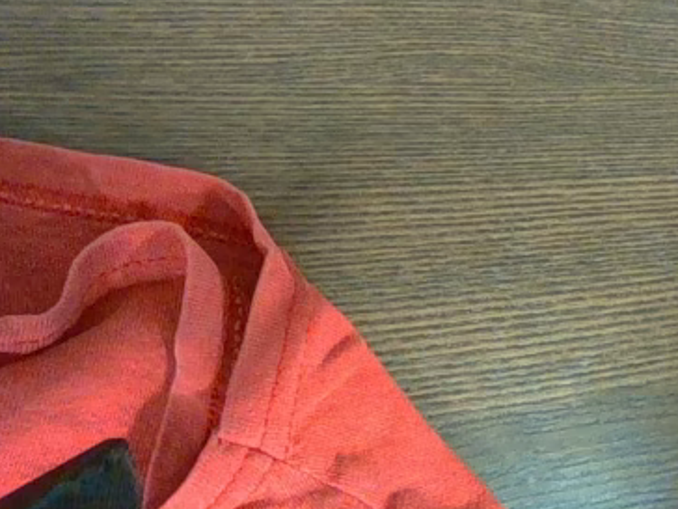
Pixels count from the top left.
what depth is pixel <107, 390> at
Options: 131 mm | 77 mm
131 mm
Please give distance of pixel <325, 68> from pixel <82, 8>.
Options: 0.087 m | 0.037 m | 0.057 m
0.057 m
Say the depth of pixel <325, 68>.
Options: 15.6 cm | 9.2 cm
15.6 cm
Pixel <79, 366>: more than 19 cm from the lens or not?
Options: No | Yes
No
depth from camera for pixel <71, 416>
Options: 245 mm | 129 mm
129 mm
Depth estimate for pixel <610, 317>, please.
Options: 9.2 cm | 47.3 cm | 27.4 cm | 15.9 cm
15.9 cm
